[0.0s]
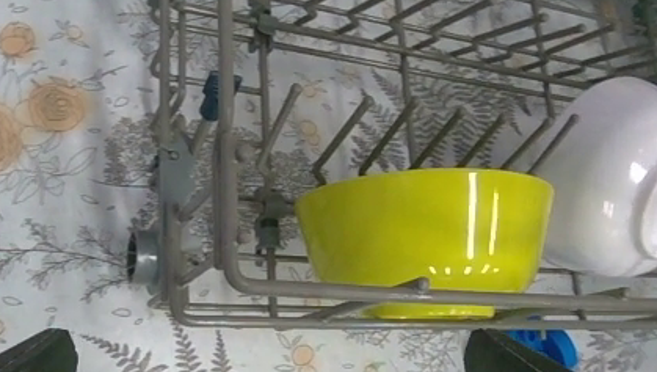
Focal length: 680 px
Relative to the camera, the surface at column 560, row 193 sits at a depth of 35cm.
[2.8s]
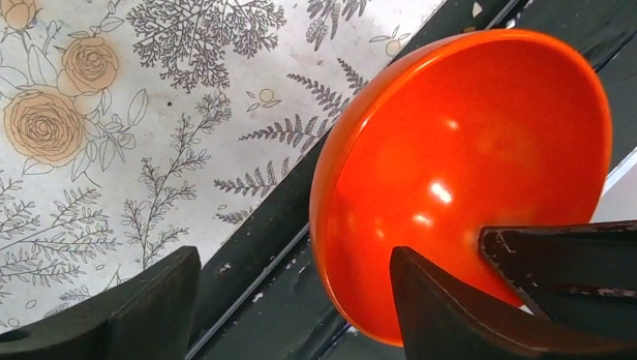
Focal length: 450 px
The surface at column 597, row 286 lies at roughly 16cm from the camera.
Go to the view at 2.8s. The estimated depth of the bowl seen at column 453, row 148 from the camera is 18cm.
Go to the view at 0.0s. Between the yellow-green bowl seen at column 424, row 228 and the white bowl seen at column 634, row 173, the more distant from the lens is the white bowl.
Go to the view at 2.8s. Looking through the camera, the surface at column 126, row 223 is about 25cm away.
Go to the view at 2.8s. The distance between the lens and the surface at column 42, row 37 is 21cm.
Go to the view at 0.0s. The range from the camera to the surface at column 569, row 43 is 50cm.
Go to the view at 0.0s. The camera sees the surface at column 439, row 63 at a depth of 46cm.
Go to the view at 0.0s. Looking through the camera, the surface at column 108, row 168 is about 34cm away.
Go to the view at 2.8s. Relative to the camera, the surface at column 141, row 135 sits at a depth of 23cm.
